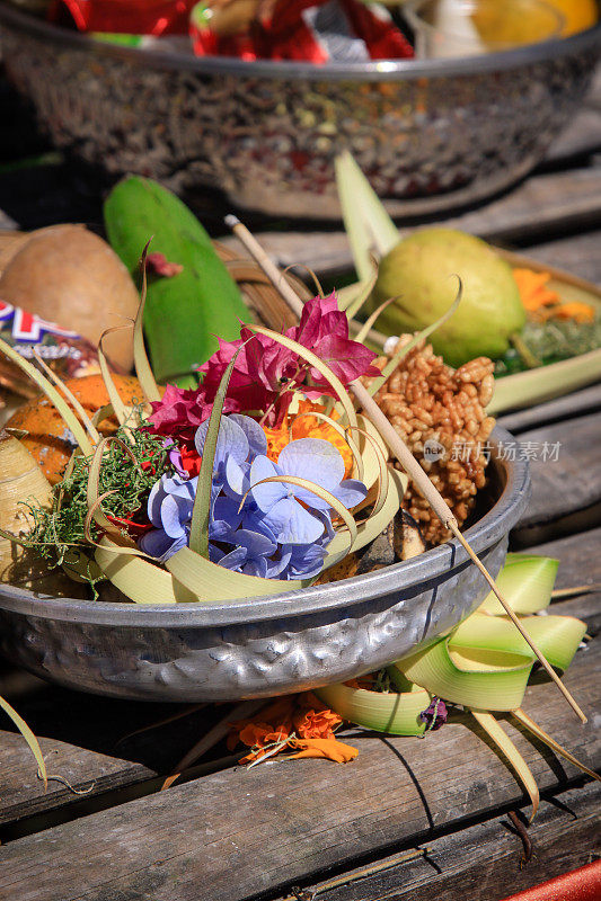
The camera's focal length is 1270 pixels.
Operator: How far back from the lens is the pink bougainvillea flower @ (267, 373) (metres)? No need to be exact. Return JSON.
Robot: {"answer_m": 0.53}
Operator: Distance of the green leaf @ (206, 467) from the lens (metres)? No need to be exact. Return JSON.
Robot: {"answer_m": 0.49}
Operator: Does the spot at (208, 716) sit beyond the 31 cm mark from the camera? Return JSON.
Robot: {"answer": true}
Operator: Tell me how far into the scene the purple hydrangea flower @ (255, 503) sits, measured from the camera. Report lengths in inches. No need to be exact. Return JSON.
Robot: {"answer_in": 20}
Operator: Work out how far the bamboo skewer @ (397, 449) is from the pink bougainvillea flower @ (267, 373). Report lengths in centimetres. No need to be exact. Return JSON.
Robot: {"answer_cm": 6}
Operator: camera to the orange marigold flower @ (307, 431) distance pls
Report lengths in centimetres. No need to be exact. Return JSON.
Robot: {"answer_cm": 54}
